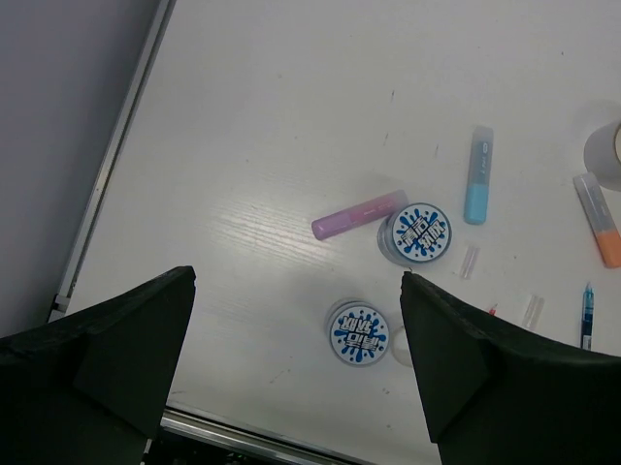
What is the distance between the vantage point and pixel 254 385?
44.4 centimetres

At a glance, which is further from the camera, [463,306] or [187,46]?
[187,46]

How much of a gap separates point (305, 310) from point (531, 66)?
1.375ft

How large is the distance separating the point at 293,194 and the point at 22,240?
0.303 metres

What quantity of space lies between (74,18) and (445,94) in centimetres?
42.8

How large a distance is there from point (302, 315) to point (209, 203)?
17.4 centimetres

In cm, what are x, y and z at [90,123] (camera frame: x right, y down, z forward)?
(-27.0, -13.9, 46.4)

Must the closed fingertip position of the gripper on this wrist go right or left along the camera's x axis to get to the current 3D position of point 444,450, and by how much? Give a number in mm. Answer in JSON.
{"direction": "right", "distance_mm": 42}

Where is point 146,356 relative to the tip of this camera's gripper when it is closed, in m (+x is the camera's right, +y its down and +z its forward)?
(-0.041, 0.018, -0.042)

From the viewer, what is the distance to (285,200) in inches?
18.19

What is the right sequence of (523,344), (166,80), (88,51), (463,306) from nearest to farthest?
(523,344) → (463,306) → (88,51) → (166,80)

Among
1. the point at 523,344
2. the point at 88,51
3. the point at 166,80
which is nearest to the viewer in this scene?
the point at 523,344

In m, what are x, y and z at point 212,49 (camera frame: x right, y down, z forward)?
(-0.123, -0.235, 0.477)

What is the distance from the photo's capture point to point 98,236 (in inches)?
18.01

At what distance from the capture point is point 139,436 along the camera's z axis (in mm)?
104

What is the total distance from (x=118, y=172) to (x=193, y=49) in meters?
0.181

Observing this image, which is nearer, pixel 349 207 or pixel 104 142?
pixel 349 207

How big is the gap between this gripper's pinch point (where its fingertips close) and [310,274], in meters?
0.307

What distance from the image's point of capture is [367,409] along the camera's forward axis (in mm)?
443

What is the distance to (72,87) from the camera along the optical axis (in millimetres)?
419

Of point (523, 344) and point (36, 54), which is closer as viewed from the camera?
point (523, 344)

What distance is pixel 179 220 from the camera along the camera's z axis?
0.459 metres

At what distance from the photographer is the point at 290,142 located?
1.535ft

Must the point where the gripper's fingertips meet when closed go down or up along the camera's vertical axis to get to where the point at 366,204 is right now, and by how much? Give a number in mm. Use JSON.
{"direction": "up", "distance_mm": 53}

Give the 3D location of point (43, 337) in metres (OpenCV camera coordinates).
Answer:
(-0.056, 0.021, 0.079)

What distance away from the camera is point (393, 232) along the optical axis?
39.0cm

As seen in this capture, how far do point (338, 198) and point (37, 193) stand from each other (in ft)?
1.104
